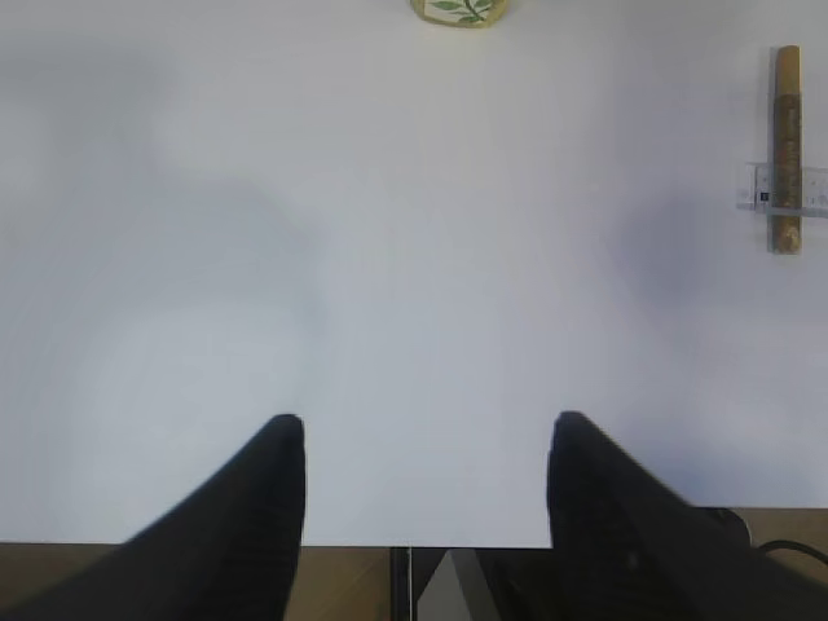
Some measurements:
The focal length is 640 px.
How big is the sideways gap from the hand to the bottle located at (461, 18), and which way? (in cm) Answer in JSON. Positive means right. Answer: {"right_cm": 2.4}
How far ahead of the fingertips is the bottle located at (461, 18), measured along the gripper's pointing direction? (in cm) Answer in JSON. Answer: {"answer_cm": 32.0}
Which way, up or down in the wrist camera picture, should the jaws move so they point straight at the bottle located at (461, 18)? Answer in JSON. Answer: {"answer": "up"}
